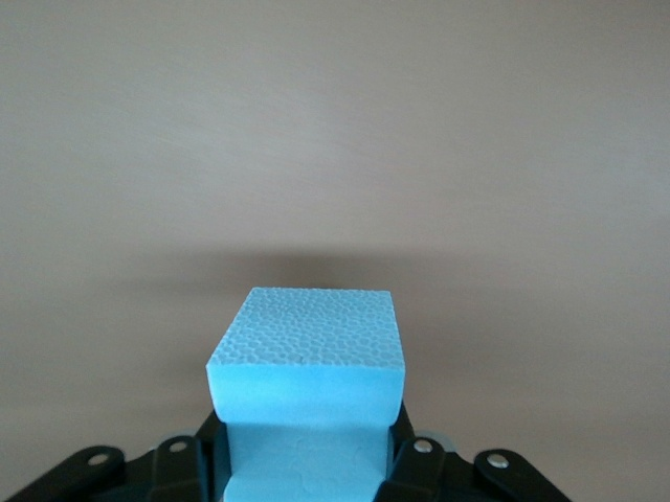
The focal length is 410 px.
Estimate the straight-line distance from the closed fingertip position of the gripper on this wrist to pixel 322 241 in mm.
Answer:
125

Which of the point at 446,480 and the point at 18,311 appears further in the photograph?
the point at 18,311

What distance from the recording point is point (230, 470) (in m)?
0.129

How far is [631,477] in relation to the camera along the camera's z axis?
12.60 inches

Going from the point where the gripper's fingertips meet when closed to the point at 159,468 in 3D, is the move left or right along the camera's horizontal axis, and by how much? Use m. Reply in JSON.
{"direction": "left", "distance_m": 0.036}

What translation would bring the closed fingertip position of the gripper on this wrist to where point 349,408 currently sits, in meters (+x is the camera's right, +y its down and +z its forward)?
(0.014, -0.017, -0.044)

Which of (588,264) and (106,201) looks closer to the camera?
(106,201)

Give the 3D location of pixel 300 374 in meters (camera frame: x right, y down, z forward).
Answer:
(-0.011, 0.035, 0.117)

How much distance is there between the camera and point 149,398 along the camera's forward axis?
0.266 meters

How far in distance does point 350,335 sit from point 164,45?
0.213m

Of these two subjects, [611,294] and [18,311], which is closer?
[18,311]

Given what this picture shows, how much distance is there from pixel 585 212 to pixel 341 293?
0.711 ft

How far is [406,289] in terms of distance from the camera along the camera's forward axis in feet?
0.911

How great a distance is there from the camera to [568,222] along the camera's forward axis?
285mm

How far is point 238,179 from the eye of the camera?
10.03 inches

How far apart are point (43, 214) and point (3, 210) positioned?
22mm

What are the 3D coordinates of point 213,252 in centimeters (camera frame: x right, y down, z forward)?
(-8.0, -0.2, 25.9)

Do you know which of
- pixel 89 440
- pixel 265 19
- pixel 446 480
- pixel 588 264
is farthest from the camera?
pixel 588 264

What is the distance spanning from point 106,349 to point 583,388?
34.0 cm

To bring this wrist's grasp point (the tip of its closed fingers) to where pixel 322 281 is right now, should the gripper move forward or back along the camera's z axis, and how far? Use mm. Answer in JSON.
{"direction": "forward", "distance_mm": 105}

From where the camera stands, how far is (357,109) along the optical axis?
0.258 meters

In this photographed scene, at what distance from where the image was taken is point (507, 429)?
0.988ft

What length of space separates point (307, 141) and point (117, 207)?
0.407ft

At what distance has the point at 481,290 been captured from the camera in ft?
0.933

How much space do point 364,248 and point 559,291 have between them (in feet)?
0.483

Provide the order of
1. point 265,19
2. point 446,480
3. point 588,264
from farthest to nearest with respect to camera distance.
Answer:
point 588,264
point 265,19
point 446,480

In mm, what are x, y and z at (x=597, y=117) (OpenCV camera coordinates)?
(178, -95, 277)
